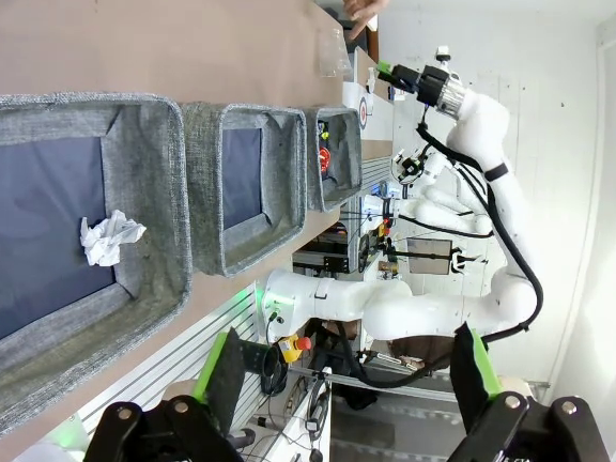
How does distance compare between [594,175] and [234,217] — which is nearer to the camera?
[234,217]

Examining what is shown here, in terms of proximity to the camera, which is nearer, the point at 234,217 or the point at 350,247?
the point at 234,217

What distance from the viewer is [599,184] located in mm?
2733

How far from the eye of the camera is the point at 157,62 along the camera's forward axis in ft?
1.380

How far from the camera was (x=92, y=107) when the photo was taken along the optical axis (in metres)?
0.317

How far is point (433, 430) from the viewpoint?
3.107 meters

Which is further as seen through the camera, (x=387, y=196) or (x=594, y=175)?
(x=594, y=175)

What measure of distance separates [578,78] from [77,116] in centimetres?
371.7

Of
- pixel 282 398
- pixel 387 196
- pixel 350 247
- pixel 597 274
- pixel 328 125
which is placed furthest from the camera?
pixel 597 274

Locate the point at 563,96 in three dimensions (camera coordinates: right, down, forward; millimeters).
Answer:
(2240, -1203, 2770)

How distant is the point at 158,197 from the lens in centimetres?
38.7

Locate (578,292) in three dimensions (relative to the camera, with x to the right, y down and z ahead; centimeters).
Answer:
(254.4, 57.6, 301.6)

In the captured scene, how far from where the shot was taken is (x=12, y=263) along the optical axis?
0.271 m

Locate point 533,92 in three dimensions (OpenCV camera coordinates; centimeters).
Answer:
(197.7, -123.8, 288.3)

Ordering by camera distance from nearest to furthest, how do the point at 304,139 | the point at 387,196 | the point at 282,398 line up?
the point at 304,139 < the point at 282,398 < the point at 387,196

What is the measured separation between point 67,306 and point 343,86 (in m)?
1.061

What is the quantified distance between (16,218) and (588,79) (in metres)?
3.836

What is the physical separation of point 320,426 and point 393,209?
51.86 inches

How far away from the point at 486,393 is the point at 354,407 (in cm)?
380.6

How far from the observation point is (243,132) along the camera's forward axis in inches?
24.38

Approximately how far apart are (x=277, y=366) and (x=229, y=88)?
2.458 feet

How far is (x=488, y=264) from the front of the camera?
3.371 metres

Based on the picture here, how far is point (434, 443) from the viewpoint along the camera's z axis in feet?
9.702
